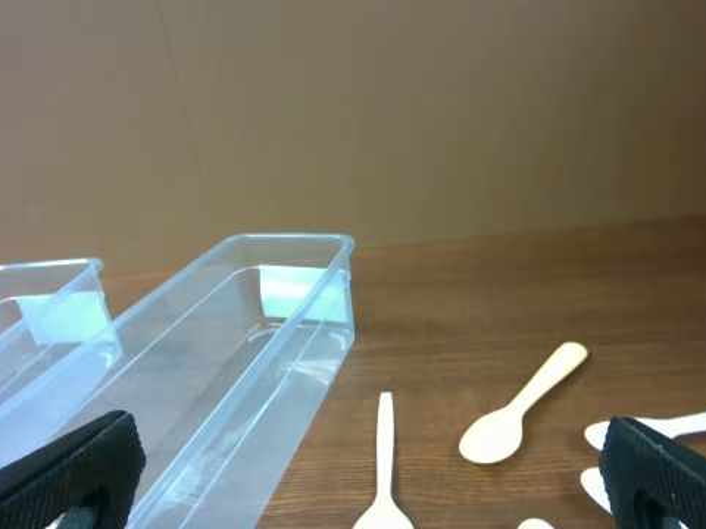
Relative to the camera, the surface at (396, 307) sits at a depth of 48.6 cm.
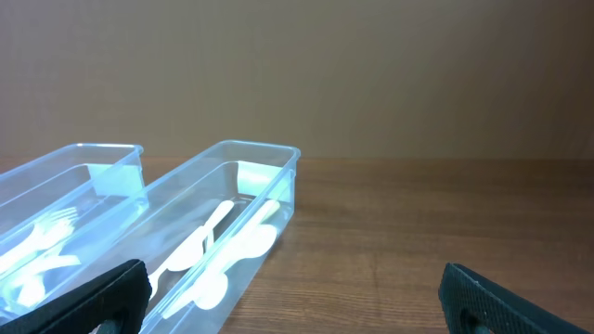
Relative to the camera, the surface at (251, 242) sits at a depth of 31.6 cm.
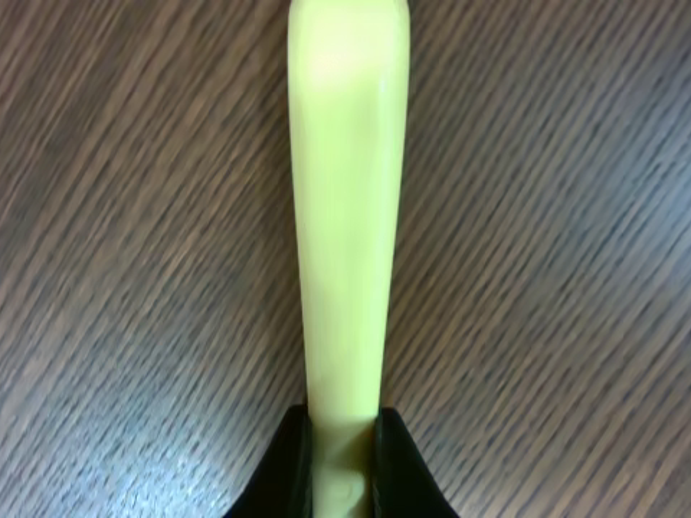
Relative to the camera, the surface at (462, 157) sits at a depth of 9.4 cm.
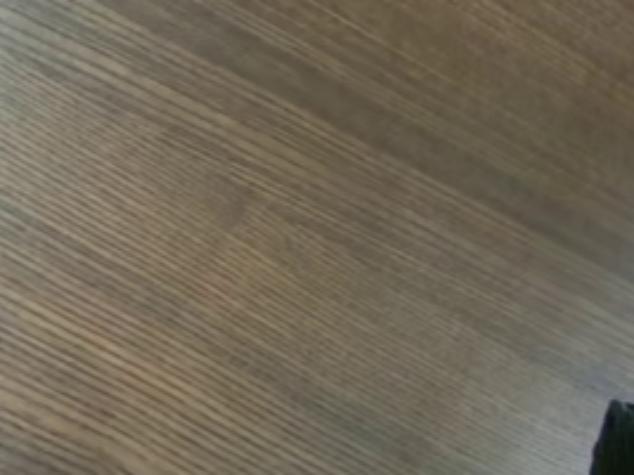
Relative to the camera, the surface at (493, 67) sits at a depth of 27.7 cm.
